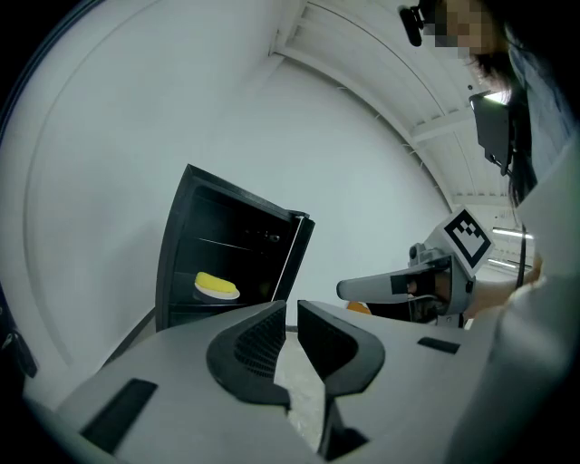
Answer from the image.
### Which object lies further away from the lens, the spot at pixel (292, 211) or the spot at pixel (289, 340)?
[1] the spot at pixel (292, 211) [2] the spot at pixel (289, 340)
[2]

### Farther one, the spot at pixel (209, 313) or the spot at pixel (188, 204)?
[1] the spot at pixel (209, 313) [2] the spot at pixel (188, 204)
[1]

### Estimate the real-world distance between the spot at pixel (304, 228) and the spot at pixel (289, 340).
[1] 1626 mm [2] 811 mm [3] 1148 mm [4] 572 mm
[3]

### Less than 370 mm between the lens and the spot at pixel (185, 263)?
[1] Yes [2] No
[2]

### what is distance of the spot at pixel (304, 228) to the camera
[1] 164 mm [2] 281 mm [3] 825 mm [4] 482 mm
[4]

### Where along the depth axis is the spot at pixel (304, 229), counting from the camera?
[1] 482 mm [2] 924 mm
[1]

